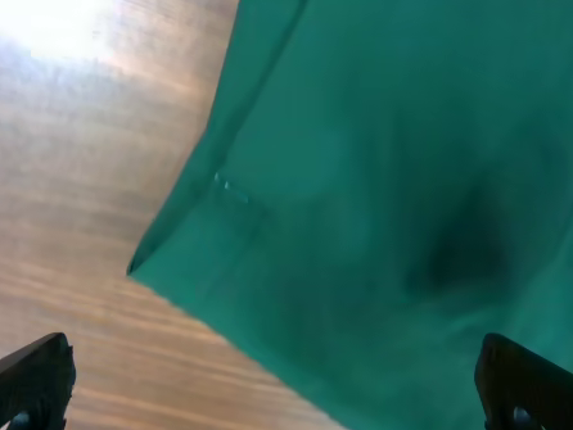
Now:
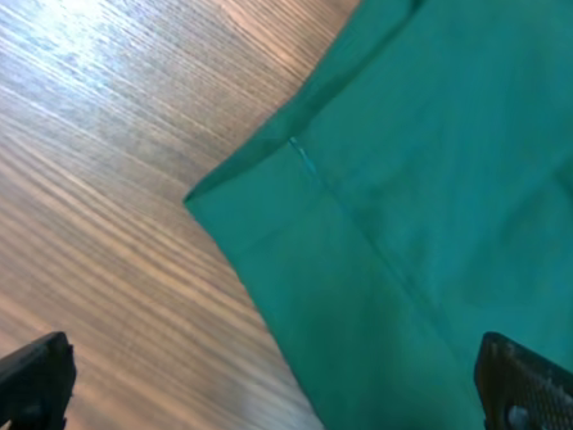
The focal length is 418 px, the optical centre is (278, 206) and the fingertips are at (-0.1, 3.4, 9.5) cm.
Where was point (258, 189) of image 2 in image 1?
[198, 233]
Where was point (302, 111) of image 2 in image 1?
[219, 140]
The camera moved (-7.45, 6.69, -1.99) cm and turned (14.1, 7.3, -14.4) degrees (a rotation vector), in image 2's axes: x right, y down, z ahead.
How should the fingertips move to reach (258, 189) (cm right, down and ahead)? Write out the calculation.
In image 1: (198, 233)
Lens distortion: small
With the camera's turn undone = (198, 233) rotated by (-14.1, -7.3, 14.4) degrees = (119, 312)
Disparity in x = 119 − 258 = -139 px
Pixels from centre = 119 − 278 = -159 px
Depth = (focal length × move right − pixels from centre × move ahead) ÷ disparity = (418 × (-7.45) − (-159) × (-1.99)) ÷ (-139) = (-3114.1 − 316.41) ÷ (-139) = -3430.51 ÷ (-139) = 24.7 cm
Right of the camera = (x − centre x) × depth ÷ focal length = (258 − 278) × 24.7 ÷ 418 = -1.2 cm
Down from the camera = (y − centre y) × depth ÷ focal length = (189 − 206) × 24.7 ÷ 418 = -1.0 cm
Offset = (right, down, depth) − fingertips = (-1.2, -1.0, 24.7) − (-0.1, 3.4, 9.5) = (-1.1, -4.4, 15.2) cm
Between the fingers? no
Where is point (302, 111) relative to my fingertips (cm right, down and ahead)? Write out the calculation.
In image 1: (219, 140)
Lens distortion: small
With the camera's turn undone = (219, 140) rotated by (-14.1, -7.3, 14.4) degrees = (171, 223)
Disparity in x = 171 − 302 = -131 px
Pixels from centre = 171 − 278 = -107 px
Depth = (focal length × move right − pixels from centre × move ahead) ÷ disparity = (418 × (-7.45) − (-107) × (-1.99)) ÷ (-131) = (-3114.1 − 212.93) ÷ (-131) = -3327.03 ÷ (-131) = 25.4 cm
Right of the camera = (x − centre x) × depth ÷ focal length = (302 − 278) × 25.4 ÷ 418 = 1.5 cm
Down from the camera = (y − centre y) × depth ÷ focal length = (111 − 206) × 25.4 ÷ 418 = -5.8 cm
Offset = (right, down, depth) − fingertips = (1.5, -5.8, 25.4) − (-0.1, 3.4, 9.5) = (1.6, -9.2, 15.9) cm
Between the fingers? no
